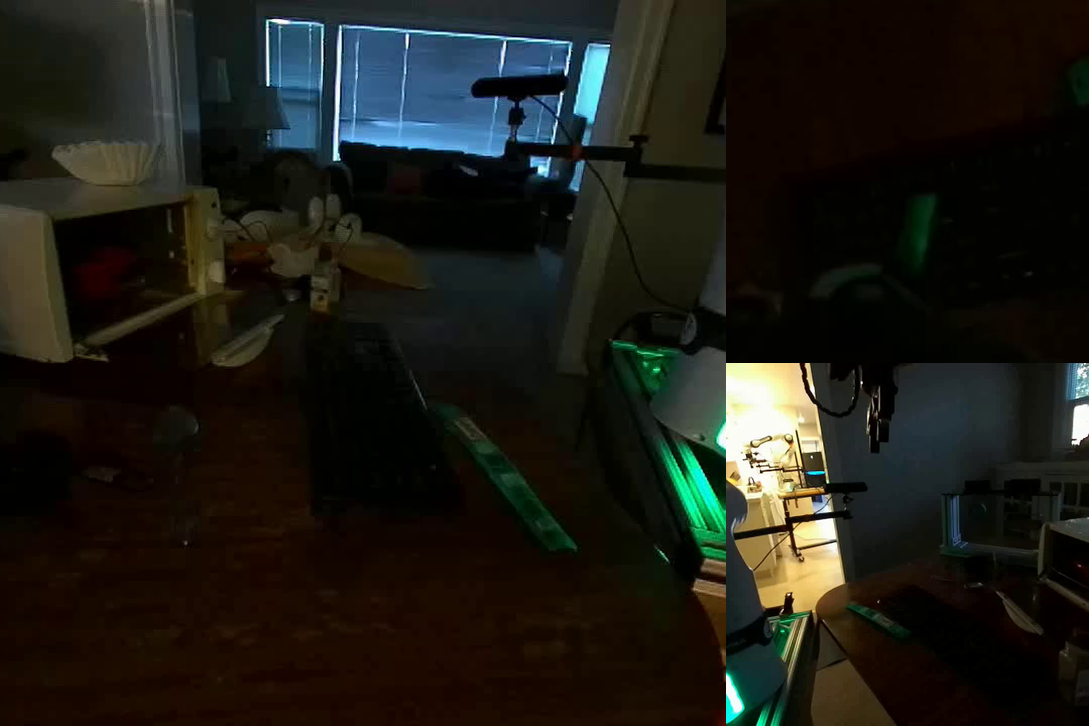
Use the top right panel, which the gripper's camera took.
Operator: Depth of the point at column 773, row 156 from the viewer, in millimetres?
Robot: About 659 mm from the camera.
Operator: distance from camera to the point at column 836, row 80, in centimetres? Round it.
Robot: Depth: 63 cm.
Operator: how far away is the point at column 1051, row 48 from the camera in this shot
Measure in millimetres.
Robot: Maybe 570 mm.
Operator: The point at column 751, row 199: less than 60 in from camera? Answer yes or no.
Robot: Yes
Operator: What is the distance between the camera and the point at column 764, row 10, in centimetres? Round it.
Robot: I'd estimate 63 cm.
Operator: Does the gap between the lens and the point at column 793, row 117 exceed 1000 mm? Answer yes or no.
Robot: No
